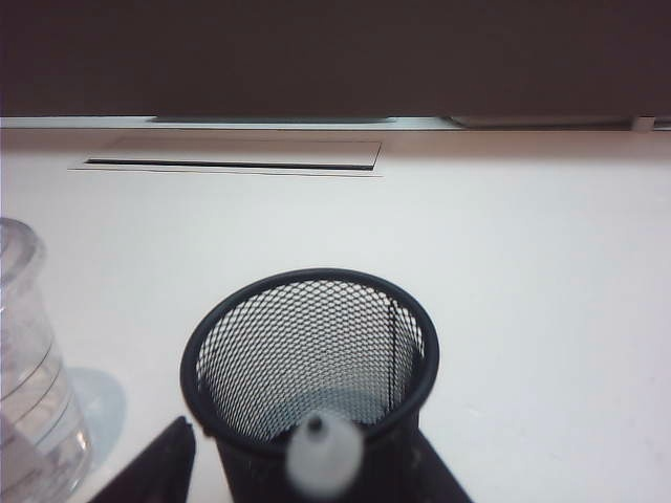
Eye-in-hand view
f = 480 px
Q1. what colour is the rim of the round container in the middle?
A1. Black

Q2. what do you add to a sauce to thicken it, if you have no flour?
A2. Cornstarch mixed with cold water

Q3. How far past the fingertips, in the pointing direction, is the holder at (309,357)?
A3. ~4 in

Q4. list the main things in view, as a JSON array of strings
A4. ["mesh cup", "see-through container", "tabletop", "dark panel", "gripper"]

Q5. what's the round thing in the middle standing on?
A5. On a white tabletop

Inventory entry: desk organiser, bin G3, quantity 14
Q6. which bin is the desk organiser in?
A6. The desk organiser is in bin G3.

